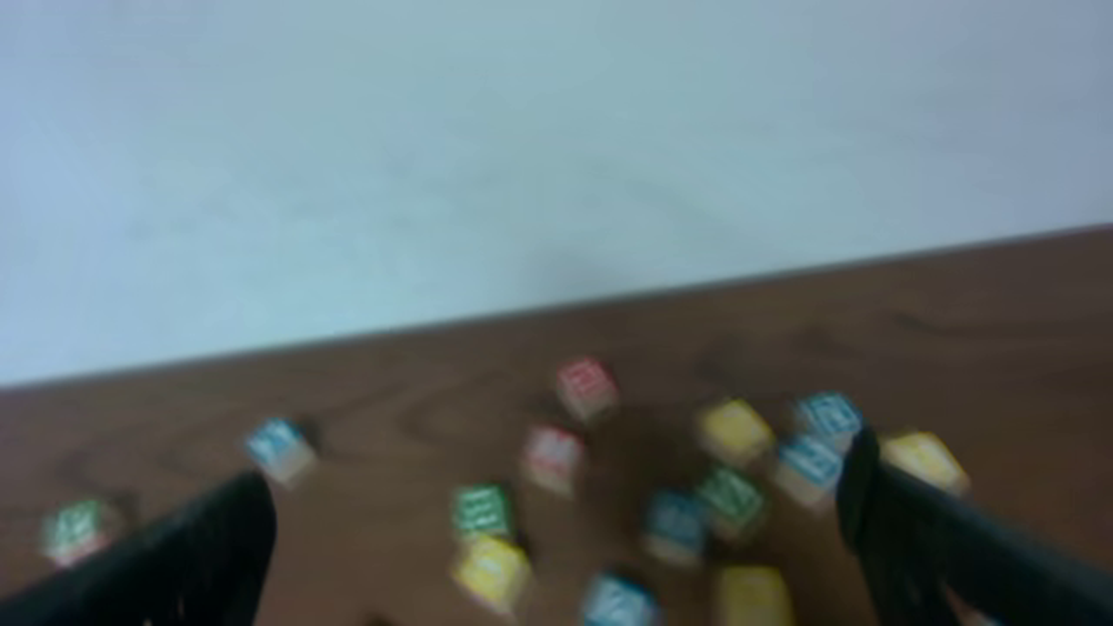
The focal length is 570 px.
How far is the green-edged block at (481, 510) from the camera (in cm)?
36.9
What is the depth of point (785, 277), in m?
0.512
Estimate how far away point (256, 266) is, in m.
0.461
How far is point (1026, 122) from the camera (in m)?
0.431
